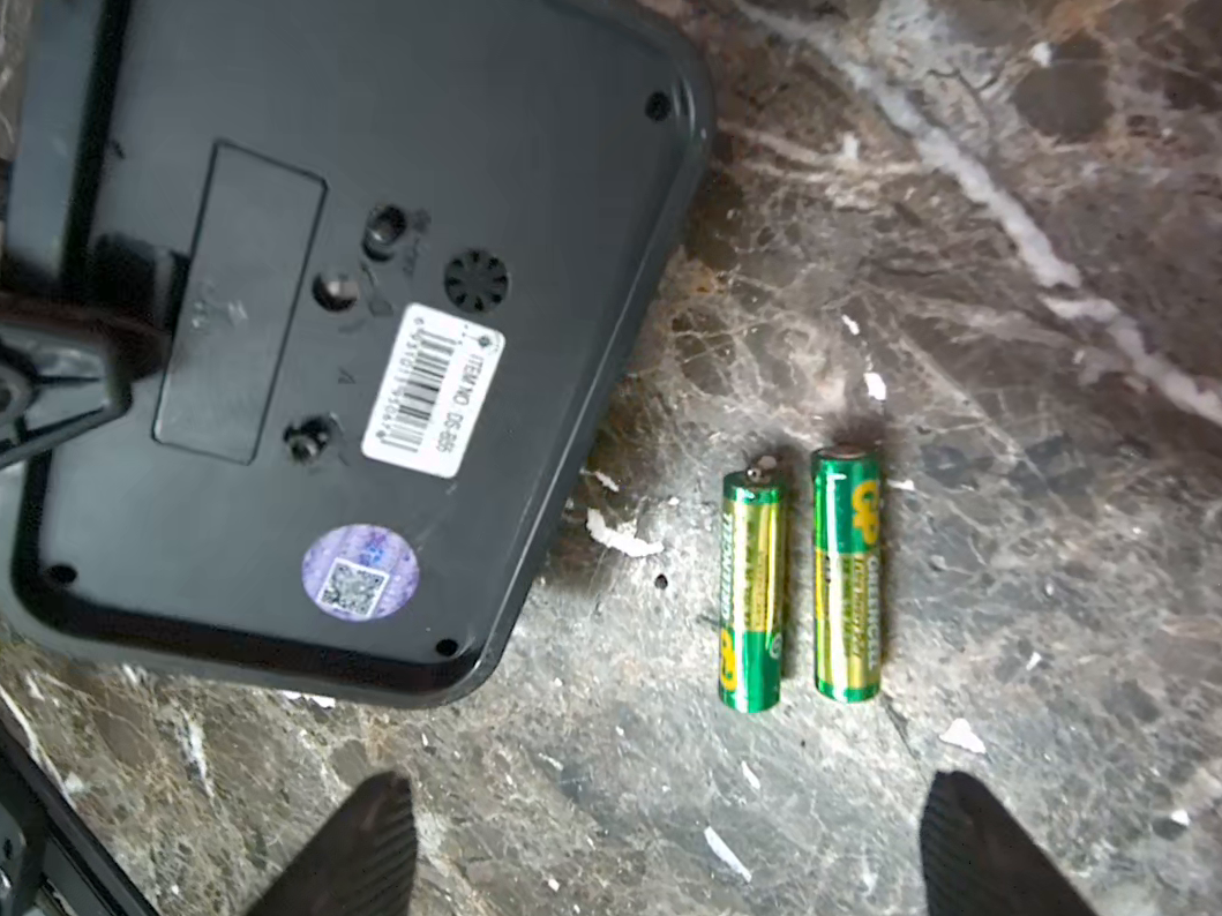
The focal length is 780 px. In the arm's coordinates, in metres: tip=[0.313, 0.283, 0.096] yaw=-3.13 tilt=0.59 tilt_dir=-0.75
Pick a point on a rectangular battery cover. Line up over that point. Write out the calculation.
Rectangular battery cover: pixel (241, 301)
Going straight down, the gripper lands at: (817, 607)
Error right in the picture ≈ -0.091 m
Error up in the picture ≈ 0.057 m
Picture right, in the arm's axes = (cos(yaw), sin(yaw)) = (cos(-3.13), sin(-3.13)) = (-1.000, -0.012)
Picture up, in the arm's axes = (-sin(yaw), cos(yaw)) = (0.012, -1.000)
Move = error right × picture right + error up × picture up = -0.091 × (-1.000, -0.012) + 0.057 × (0.012, -1.000) = (0.092, -0.056) m
New position = tip + move = (0.313, 0.283) + (0.092, -0.056) = (0.405, 0.227) m
Distance to move = √(0.092² + (-0.056)²) = 0.108 m
Lined up before moving (within 0.02 m)? 0.108 ≥ 0.02, so no
